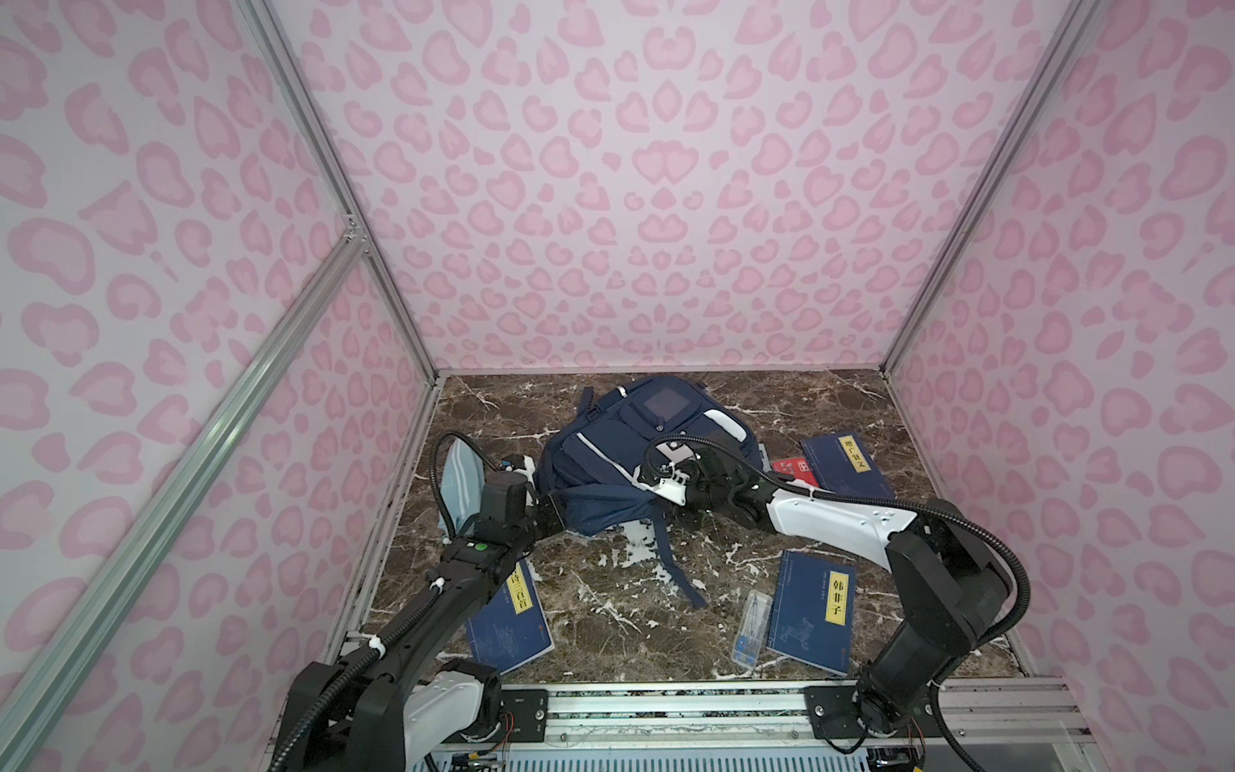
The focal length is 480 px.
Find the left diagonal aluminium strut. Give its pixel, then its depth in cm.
(143, 522), 53.6 cm
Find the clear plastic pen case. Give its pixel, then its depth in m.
(756, 612), 0.847 m
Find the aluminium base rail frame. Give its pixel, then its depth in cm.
(620, 726), 74.1 cm
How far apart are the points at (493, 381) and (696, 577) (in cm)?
69.9
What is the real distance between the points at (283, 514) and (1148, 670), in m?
1.285
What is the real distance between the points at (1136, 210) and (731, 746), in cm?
95.3
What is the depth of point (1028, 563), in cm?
84.8
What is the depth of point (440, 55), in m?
0.763
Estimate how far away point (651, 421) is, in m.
1.074
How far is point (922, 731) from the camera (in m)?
0.728
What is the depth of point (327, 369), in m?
0.885
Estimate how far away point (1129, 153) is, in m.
0.671
